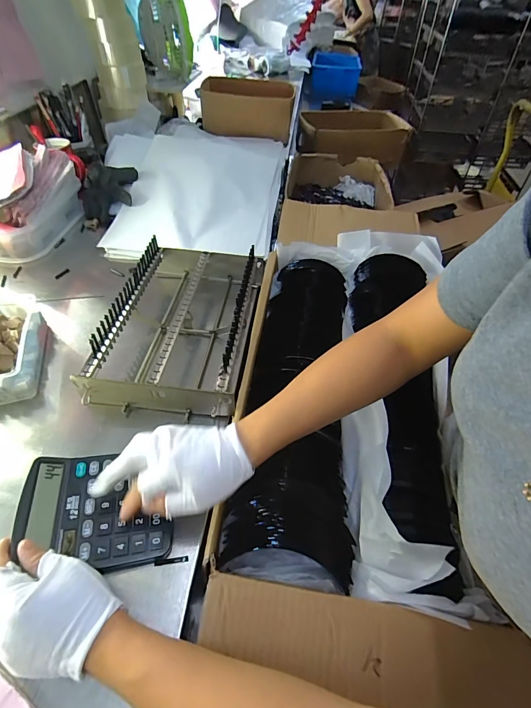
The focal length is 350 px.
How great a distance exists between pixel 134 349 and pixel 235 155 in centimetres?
65.9

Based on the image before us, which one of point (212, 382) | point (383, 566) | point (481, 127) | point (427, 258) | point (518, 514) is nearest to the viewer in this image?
point (518, 514)

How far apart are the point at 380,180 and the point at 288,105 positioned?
379 mm

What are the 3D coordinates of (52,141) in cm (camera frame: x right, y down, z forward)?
(-50.3, -50.3, 83.2)

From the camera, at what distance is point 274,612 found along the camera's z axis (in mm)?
324

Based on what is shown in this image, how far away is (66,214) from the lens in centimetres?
79.7

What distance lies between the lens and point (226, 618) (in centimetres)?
31.7

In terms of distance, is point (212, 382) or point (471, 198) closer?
point (212, 382)

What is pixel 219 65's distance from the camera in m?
1.897

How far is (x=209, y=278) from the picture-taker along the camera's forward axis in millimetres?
674

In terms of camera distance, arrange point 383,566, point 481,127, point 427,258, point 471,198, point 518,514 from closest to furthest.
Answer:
1. point 518,514
2. point 383,566
3. point 427,258
4. point 471,198
5. point 481,127

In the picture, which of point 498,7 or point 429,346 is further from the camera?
point 498,7

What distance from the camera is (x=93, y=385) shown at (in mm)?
453

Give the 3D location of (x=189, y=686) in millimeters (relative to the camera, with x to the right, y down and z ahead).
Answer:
(-54, 236, 250)

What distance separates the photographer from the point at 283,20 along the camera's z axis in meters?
2.152

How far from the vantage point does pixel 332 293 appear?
69.1 cm

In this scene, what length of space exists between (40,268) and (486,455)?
2.644ft

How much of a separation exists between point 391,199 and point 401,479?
35.16 inches

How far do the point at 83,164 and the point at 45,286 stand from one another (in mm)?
332

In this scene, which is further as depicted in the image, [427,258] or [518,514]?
[427,258]

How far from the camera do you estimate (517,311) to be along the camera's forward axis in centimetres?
23.1

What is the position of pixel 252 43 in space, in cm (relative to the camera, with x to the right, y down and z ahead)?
(-7.6, -188.6, 214.1)

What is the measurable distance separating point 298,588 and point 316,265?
0.556 m
